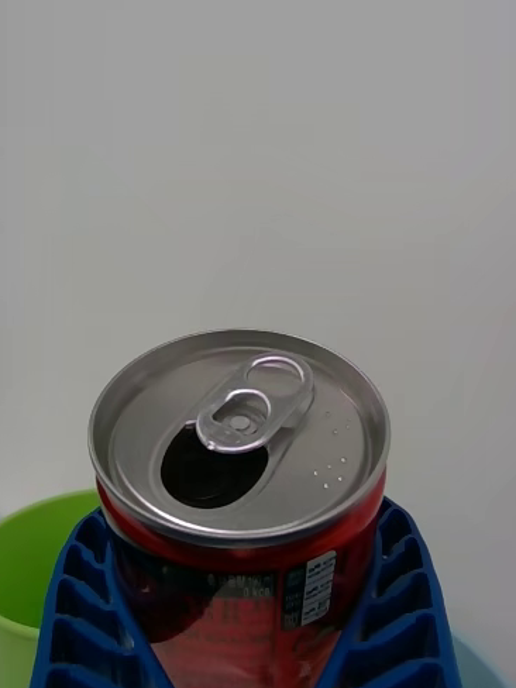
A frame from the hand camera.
How far is the spot at 43,188 to the spot at 286,126? [millimeters]
332
Estimate depth: the spot at 43,188. [millimeters]
612
Looking at this photo, what's the depth of the spot at 344,138? [millimeters]
382
Camera distance of the spot at 488,403? [millimeters]
349
Find the depth of the spot at 425,27. [millimeters]
336
camera to the spot at 477,64 distance pls
[millimeters]
321
